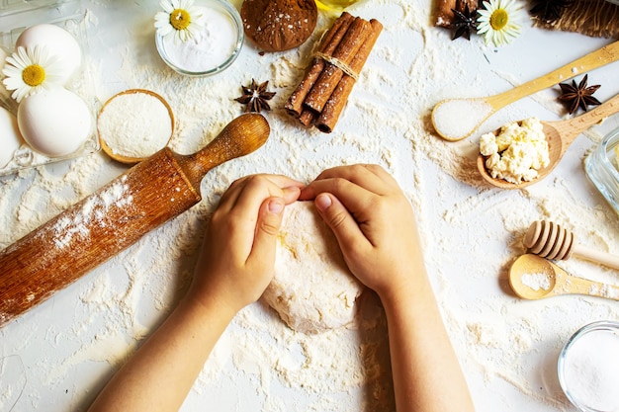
- straight-line distance the white egg near (54, 122) to the star anise near (578, 95): 0.349 metres.
- the white egg near (54, 122) measured width: 0.044 metres.
- the raw dough actual length: 0.086 metres.
- object width the star anise near (578, 95): 0.027 metres.
